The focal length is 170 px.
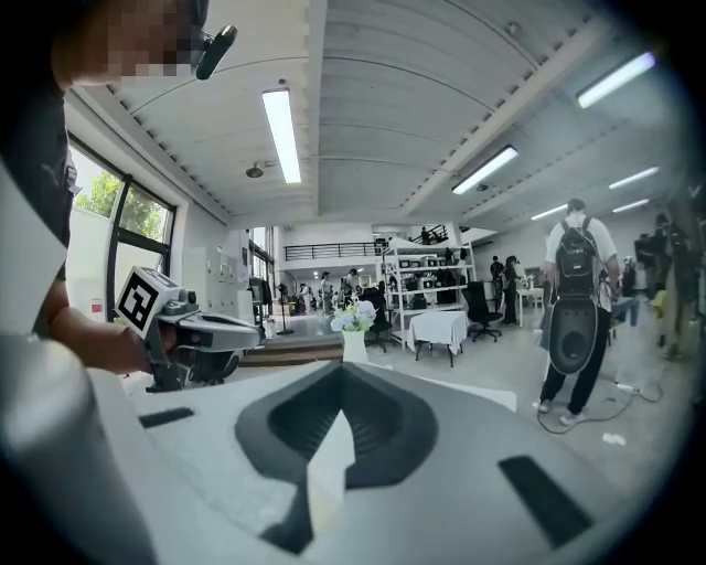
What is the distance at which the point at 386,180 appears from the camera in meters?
2.504

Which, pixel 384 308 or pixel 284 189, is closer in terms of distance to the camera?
pixel 284 189

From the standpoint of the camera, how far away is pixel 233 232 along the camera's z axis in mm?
3235

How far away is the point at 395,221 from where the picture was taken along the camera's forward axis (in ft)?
11.574

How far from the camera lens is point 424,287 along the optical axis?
3.060 m

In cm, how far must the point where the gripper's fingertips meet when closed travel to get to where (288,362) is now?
274.7

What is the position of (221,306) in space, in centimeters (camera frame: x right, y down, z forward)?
(-179.2, 36.7, 205.8)

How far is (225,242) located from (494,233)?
21.963 feet

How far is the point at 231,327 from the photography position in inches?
7.30

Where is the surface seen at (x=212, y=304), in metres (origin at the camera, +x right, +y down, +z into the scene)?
(-1.766, 0.308, 1.849)

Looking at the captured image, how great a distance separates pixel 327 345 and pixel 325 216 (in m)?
2.550

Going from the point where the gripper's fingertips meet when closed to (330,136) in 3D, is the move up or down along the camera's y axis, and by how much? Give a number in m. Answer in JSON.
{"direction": "up", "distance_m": 1.744}

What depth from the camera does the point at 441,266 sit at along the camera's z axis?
3102 millimetres

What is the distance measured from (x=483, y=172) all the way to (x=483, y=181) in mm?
835

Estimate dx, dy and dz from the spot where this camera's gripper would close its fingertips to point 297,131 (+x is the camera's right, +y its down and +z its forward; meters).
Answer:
(-0.517, -1.688, 1.307)

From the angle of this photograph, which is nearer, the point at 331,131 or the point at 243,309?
the point at 331,131

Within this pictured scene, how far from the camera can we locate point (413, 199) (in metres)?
3.000

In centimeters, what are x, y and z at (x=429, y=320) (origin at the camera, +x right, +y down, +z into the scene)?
(115.4, 54.3, 208.8)

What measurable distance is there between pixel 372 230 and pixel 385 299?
2.114 meters

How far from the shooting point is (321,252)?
4269mm

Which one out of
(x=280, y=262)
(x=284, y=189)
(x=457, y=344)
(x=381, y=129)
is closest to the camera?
(x=381, y=129)

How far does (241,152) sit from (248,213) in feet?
5.385

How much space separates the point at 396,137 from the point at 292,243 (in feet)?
11.134

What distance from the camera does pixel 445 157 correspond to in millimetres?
1888

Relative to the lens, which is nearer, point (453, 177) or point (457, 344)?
point (457, 344)

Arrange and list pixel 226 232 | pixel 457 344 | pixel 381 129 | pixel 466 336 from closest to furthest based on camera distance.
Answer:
pixel 381 129 → pixel 457 344 → pixel 466 336 → pixel 226 232

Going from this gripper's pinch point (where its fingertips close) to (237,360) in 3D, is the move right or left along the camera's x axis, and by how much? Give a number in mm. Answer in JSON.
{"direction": "left", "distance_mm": 1217}
